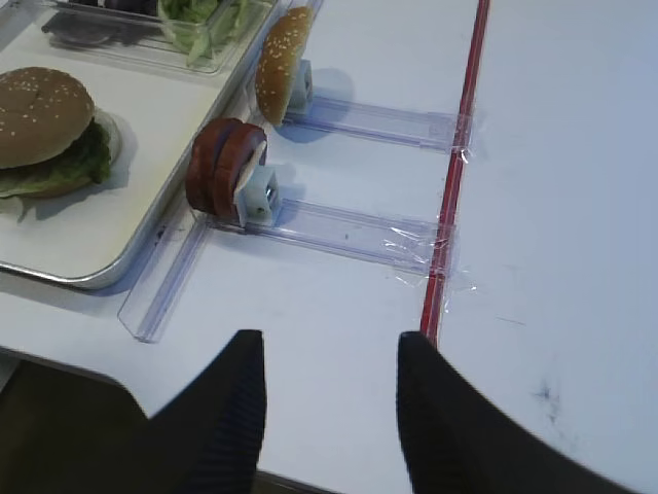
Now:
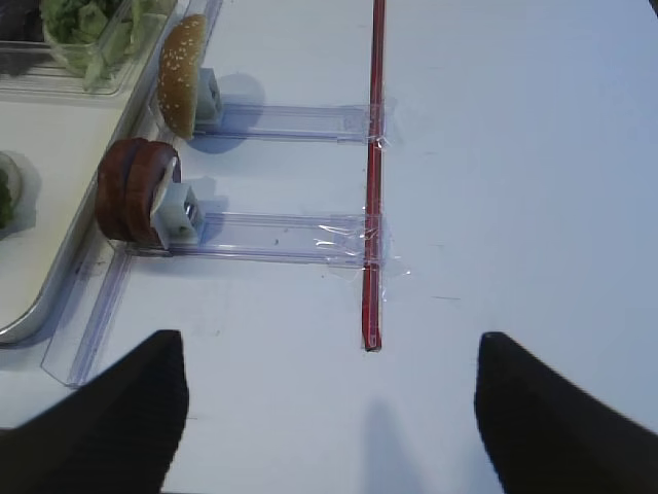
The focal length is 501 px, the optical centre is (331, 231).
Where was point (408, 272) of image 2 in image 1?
[474, 287]
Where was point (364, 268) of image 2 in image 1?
[429, 276]
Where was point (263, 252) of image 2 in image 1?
[332, 244]
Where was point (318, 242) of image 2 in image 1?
[387, 243]
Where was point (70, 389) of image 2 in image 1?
[138, 343]
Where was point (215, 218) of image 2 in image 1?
[291, 205]
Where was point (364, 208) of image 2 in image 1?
[438, 217]
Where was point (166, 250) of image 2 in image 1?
[242, 228]
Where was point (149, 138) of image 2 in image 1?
[242, 119]
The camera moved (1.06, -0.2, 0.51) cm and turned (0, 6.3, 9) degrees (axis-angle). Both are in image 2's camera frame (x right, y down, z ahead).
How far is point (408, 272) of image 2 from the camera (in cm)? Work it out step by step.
In image 1: (474, 287)
Lens distortion: small
With the camera's turn undone = (474, 287) rotated by (0, -6.3, -9) degrees = (423, 267)
Disparity in x = 423 - 408 = 15 px
Pixels from centre = 423 - 331 = 92 px
Depth = (focal length * move right - pixels from centre * move ahead) / disparity = (501 * 1.06 - 92 * 0.51) / 15 = (531.06 - 46.92) / 15 = 484.14 / 15 = 32.3 cm
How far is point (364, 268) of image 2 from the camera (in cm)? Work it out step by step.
In image 1: (429, 276)
Lens distortion: small
With the camera's turn undone = (429, 276) rotated by (0, -6.3, -9) degrees = (379, 264)
Disparity in x = 379 - 364 = 15 px
Pixels from centre = 379 - 331 = 48 px
Depth = (focal length * move right - pixels from centre * move ahead) / disparity = (501 * 1.06 - 48 * 0.51) / 15 = (531.06 - 24.48) / 15 = 506.58 / 15 = 33.8 cm
